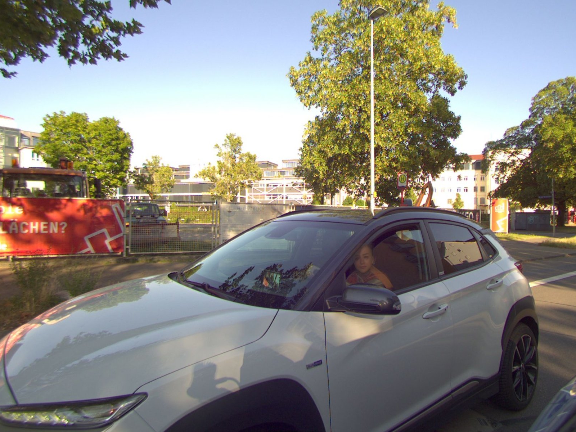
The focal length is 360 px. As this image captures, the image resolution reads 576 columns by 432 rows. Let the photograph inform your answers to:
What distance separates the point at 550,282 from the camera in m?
8.53

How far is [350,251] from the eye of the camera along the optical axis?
391cm

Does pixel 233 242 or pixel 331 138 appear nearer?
pixel 233 242

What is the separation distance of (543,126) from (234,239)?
26778 millimetres

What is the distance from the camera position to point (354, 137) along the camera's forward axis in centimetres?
1699

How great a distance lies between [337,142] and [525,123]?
30.9 meters

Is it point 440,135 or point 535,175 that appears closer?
point 440,135

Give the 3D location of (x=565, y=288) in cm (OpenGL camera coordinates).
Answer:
(597, -150, -775)

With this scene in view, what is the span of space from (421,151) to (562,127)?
9064mm

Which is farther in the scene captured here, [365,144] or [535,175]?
[535,175]

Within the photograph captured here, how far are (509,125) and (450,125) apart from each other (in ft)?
102

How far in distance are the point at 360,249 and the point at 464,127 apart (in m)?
14.0

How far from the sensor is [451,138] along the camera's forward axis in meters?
18.0

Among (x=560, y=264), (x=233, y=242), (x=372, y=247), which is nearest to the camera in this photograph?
(x=233, y=242)

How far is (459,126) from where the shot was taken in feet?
50.8

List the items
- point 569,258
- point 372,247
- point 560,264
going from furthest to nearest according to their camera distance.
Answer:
1. point 569,258
2. point 560,264
3. point 372,247

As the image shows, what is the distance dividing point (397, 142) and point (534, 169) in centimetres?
3103

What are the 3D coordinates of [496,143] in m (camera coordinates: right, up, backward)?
(24.04, 8.03, -41.31)

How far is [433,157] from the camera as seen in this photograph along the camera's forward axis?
61.3 feet

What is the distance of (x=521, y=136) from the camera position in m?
38.7

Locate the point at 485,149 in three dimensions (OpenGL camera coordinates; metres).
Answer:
(22.35, 7.26, -40.60)

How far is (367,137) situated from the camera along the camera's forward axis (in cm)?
1734

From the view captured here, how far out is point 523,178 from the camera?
37594 mm
